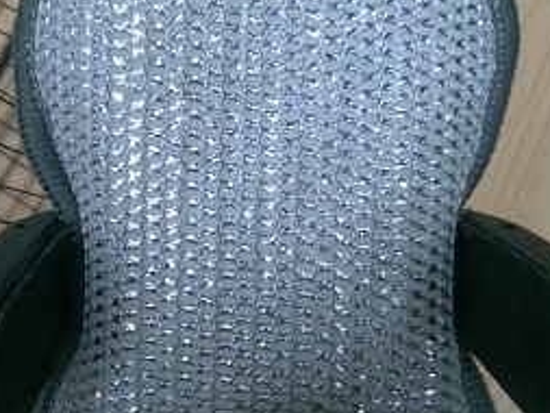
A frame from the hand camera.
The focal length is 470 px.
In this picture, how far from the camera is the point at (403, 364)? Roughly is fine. 9 centimetres
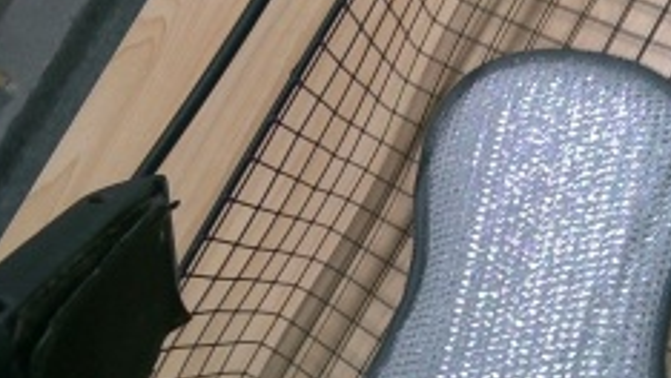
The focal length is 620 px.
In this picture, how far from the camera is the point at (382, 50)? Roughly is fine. 26 centimetres
